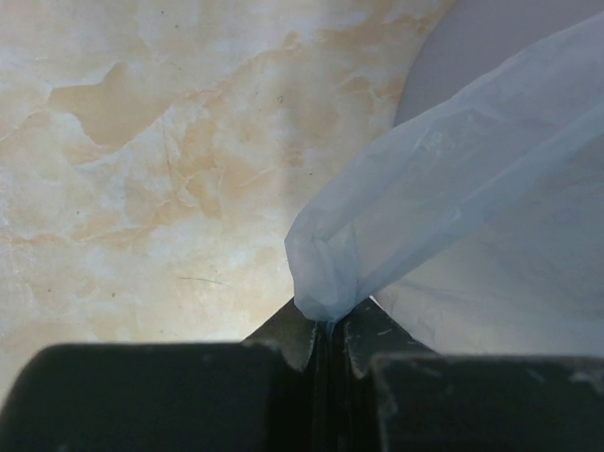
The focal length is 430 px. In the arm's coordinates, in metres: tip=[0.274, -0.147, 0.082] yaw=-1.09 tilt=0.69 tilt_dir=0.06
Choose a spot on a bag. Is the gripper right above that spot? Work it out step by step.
Bag: at (532, 220)
Spot straight below the gripper: (289, 221)
Gap right in the image ≈ 0.111 m
Gap up in the image ≈ 0.001 m
Image right, in the arm's axes = (cos(yaw), sin(yaw)) = (cos(-1.09), sin(-1.09)) = (0.462, -0.887)
Image up, in the arm's axes = (-sin(yaw), cos(yaw)) = (0.887, 0.462)
Move = gap right × image right + gap up × image up = 0.111 × (0.462, -0.887) + 0.001 × (0.887, 0.462) = (0.052, -0.098) m
New position = tip + move = (0.274, -0.147) + (0.052, -0.098) = (0.326, -0.245) m
Distance to move = √(0.052² + (-0.098)²) = 0.111 m
Lined up (within 0.02 m)? 0.111 ≥ 0.02, so no
